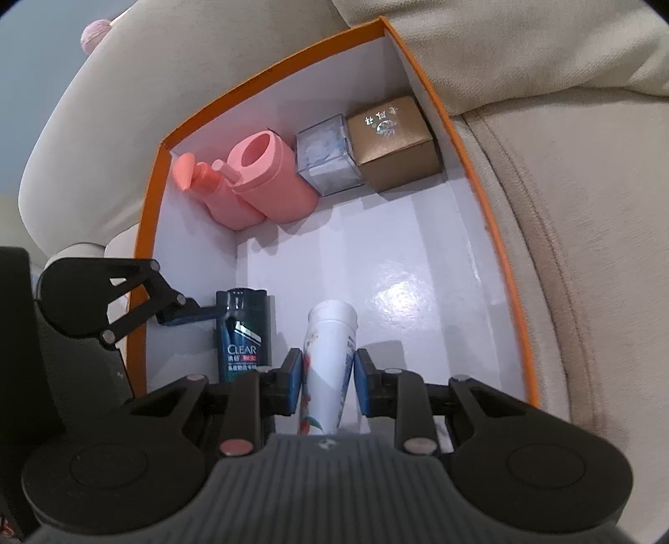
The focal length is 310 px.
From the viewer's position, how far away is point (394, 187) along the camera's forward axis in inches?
10.05

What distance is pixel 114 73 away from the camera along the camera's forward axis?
0.297m

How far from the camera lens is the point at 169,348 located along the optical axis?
21.5 cm

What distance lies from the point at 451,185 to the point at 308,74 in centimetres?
14.5

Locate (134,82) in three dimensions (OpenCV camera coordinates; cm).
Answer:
(-27.7, -28.6, 31.4)

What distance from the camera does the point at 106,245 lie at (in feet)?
1.895

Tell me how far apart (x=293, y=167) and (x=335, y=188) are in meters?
0.045

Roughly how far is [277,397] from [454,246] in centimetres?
18.2

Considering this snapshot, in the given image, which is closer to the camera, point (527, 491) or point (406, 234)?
point (527, 491)

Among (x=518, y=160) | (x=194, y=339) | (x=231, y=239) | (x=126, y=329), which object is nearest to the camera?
(x=126, y=329)

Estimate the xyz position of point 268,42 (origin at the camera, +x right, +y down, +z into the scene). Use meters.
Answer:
(-0.071, -0.289, 0.289)

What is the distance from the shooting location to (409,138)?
20.8 centimetres

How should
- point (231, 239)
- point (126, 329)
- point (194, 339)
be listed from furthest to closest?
point (231, 239) → point (194, 339) → point (126, 329)

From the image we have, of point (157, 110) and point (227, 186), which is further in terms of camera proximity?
point (157, 110)

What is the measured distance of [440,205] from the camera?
232 millimetres

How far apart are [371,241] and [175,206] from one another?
0.587ft

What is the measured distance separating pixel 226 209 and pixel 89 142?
36.8 cm

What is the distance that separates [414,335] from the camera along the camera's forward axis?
216 millimetres

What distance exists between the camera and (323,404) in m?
0.117

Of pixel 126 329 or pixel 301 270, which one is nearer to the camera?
pixel 126 329

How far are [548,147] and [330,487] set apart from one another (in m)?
0.266

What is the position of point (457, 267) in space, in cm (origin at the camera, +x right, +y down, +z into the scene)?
(9.7, -1.0, 21.4)

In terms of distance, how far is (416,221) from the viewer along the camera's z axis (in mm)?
239
